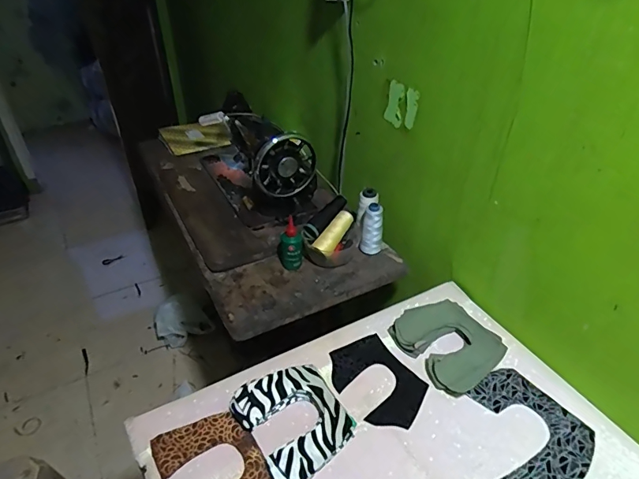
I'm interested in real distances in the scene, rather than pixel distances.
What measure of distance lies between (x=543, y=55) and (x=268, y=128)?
54.5cm

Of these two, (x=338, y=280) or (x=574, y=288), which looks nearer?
(x=574, y=288)

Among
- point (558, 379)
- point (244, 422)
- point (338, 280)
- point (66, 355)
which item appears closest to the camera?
point (244, 422)

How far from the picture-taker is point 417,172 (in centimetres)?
88.3

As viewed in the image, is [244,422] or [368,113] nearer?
[244,422]

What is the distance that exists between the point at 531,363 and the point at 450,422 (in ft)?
0.619

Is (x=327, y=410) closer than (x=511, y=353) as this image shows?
Yes

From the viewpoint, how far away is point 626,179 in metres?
0.526

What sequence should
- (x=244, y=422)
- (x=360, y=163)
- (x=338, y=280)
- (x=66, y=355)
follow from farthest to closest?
(x=66, y=355) → (x=360, y=163) → (x=338, y=280) → (x=244, y=422)

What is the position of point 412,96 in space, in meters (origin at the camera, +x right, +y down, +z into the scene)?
(0.172, -0.265, 0.819)

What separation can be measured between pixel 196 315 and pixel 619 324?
4.298 ft

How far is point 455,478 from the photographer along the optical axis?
0.573 m

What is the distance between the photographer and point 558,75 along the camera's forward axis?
0.566 metres

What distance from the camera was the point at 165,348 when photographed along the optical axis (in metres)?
1.589

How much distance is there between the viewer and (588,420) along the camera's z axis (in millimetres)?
638

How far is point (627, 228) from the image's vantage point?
542mm

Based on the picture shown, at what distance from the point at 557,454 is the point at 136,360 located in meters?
1.383

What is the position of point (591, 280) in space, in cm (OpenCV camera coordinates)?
(37.5, 5.7, 60.9)

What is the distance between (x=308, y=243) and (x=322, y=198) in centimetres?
23.2

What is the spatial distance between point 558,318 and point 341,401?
0.359m

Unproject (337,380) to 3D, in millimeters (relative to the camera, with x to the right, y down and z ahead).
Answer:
(28, 221, 690)

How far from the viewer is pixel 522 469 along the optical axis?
22.96 inches

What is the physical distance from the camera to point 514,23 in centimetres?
59.8
